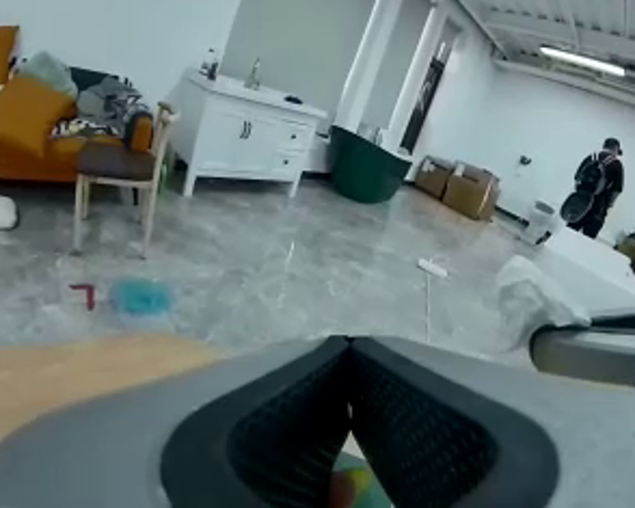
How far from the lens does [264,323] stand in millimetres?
1392

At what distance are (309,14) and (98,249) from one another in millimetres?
2508

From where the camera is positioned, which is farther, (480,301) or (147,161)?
(480,301)

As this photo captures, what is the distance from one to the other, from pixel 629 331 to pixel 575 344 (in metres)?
0.026

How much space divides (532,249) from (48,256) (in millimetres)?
4507

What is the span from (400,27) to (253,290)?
11.353 ft

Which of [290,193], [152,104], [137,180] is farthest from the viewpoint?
[290,193]

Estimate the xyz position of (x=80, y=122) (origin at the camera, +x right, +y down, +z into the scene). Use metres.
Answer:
(-1.322, -0.652, 1.504)

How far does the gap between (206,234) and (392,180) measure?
2.098 metres

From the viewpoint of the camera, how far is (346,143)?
2.933m

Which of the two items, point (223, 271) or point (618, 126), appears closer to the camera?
point (223, 271)

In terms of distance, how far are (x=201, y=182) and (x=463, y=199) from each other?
132.11 inches

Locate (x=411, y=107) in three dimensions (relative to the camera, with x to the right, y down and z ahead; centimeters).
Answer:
(123.6, -190.8, 387.3)

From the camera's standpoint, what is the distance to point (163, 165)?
1.994 m

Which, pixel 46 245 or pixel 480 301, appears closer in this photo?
pixel 46 245

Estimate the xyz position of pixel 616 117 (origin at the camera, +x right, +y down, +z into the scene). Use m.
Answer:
(4.505, -1.807, 3.457)

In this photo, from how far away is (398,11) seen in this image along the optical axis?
296.5 centimetres

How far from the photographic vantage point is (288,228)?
2.242 metres

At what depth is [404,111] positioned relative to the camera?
3.900 meters

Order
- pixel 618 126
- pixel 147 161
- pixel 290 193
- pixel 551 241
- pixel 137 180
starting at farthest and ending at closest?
pixel 618 126 → pixel 290 193 → pixel 551 241 → pixel 147 161 → pixel 137 180

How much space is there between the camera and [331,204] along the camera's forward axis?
2.916 meters

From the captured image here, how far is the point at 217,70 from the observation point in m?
2.017

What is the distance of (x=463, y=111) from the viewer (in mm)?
4694
